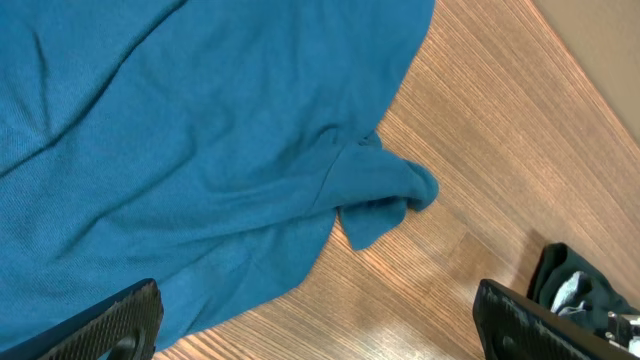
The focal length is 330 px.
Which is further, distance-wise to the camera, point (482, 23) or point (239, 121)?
point (482, 23)

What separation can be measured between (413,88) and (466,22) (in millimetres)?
111

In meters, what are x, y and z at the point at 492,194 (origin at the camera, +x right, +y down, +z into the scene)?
(0.195, 0.016, 0.367)

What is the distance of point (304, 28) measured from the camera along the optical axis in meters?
0.269

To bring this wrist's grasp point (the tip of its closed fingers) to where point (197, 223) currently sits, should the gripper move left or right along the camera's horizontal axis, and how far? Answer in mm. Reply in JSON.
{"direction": "left", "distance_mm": 89}

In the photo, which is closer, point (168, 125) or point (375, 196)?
point (168, 125)

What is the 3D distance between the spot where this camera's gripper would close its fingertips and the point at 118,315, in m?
0.051

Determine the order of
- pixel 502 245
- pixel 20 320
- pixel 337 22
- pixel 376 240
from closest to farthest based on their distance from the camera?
pixel 20 320
pixel 337 22
pixel 376 240
pixel 502 245

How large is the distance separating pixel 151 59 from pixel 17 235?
141 millimetres

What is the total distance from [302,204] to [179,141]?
0.102 m

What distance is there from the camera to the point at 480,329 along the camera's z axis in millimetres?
93

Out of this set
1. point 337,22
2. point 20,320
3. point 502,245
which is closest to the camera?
point 20,320

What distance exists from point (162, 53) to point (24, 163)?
0.366ft

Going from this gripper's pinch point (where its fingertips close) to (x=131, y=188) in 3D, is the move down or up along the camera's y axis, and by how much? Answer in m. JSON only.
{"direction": "up", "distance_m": 0.028}

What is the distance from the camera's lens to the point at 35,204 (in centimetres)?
20.4

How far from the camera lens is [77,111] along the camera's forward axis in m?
0.210

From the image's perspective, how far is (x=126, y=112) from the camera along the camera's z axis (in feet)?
0.729

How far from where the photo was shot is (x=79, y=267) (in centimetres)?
21.6

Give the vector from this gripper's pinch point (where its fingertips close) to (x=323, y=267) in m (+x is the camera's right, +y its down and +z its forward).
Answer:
(0.004, 0.045, 0.200)

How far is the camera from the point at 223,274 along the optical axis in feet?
0.844

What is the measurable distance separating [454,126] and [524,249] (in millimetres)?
172

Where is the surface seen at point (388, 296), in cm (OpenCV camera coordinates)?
(6.6, 11.3, 31.7)

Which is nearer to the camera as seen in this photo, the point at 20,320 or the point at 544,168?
the point at 20,320

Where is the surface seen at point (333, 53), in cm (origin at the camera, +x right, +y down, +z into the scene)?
(1.1, -11.0, 27.9)

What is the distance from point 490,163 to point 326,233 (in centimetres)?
21.9

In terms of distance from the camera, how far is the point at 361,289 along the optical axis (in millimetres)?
308

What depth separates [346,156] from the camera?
0.861ft
